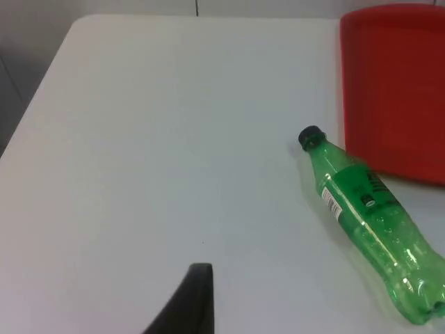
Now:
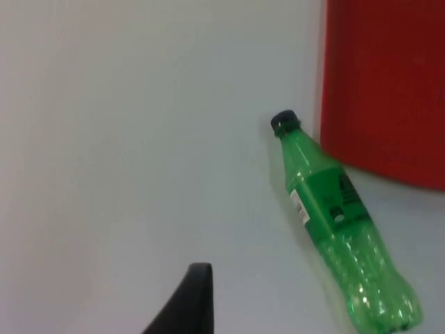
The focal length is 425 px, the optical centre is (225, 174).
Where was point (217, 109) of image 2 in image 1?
[248, 134]
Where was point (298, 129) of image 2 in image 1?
[323, 140]
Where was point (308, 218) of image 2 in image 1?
[340, 210]
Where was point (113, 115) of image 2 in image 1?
[156, 143]
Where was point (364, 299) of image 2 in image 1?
[404, 280]
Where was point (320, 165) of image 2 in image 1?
[347, 163]
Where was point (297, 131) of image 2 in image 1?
[322, 142]
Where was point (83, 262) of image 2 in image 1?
[129, 261]
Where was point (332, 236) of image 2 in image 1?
[363, 222]
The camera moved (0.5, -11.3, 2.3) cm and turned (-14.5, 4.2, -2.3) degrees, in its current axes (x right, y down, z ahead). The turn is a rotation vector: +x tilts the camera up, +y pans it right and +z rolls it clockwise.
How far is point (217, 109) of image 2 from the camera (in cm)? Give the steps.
Match in image 1: (248, 134)
Lens distortion: small
Without the rotation = (248, 134) rotated by (14.5, -4.2, 2.3) degrees = (221, 21)
Parallax in y = 21 - 109 = -88 px
Pixels from centre = 21 - 174 = -153 px
Depth = (focal length · move down - pixels from centre · move ahead) / parallax = (425 · (-11.3) - (-153) · 2.3) / (-88) = (-4802.5 - (-351.9)) / (-88) = -4450.6 / (-88) = 50.6 cm
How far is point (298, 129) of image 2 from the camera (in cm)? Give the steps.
Match in image 1: (323, 140)
Lens distortion: small
Without the rotation = (323, 140) rotated by (14.5, -4.2, 2.3) degrees = (298, 32)
Parallax in y = 32 - 129 = -97 px
Pixels from centre = 32 - 174 = -142 px
Depth = (focal length · move down - pixels from centre · move ahead) / parallax = (425 · (-11.3) - (-142) · 2.3) / (-97) = (-4802.5 - (-326.6)) / (-97) = -4475.9 / (-97) = 46.1 cm
